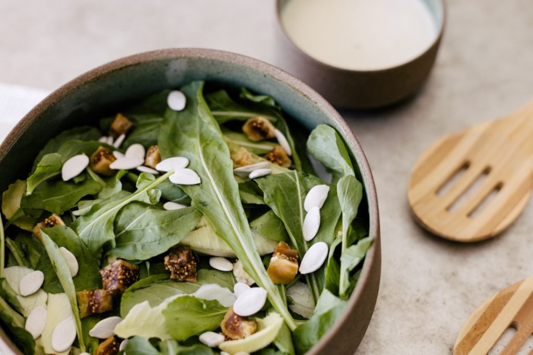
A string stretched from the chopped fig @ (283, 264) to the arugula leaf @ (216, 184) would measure 2.5 inches.
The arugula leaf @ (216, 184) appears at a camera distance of 18.0 inches.
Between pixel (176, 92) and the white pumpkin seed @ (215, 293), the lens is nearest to the white pumpkin seed @ (215, 293).
